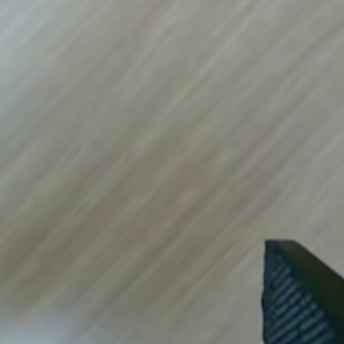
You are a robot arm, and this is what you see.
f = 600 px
Q: Could you estimate how far the point at (304, 222) is from the camera (millimeters)? Roughly is fine.
A: 149
Q: Could you estimate how far the point at (105, 17) is from the camera (millimeters)? Roughly is fine.
A: 144
Q: Could you estimate how far the point at (136, 79) is from the camera (millimeters)? Roughly is fine.
A: 145
Q: Could you estimate how far the point at (167, 182) is from the camera (millimeters)? Roughly is fine.
A: 147
Q: Could you estimate how far the point at (315, 151) is from the camera (millimeters)? Roughly is fine.
A: 148
